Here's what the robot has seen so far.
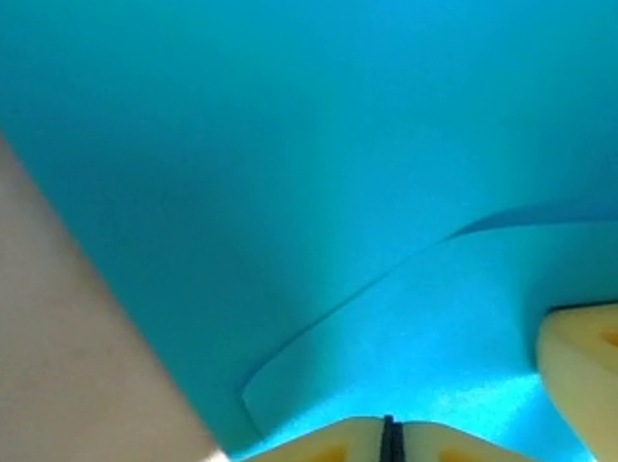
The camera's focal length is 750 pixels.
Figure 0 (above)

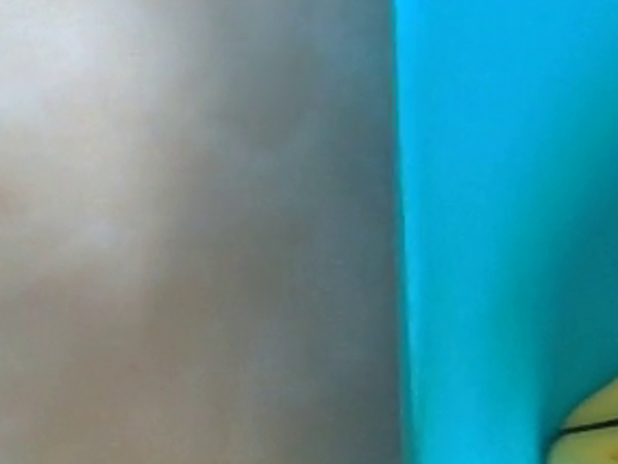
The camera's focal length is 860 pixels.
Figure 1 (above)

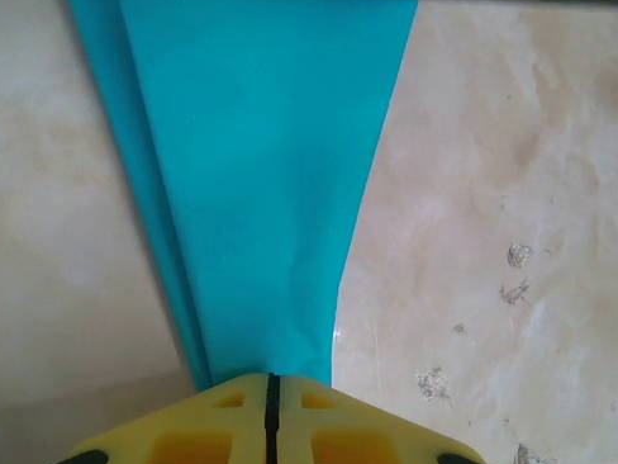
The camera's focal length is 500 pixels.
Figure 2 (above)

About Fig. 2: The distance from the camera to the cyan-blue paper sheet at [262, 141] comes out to four inches.
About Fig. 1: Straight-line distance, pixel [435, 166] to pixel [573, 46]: one inch.
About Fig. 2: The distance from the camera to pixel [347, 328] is four inches.
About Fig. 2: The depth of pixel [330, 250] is four inches.
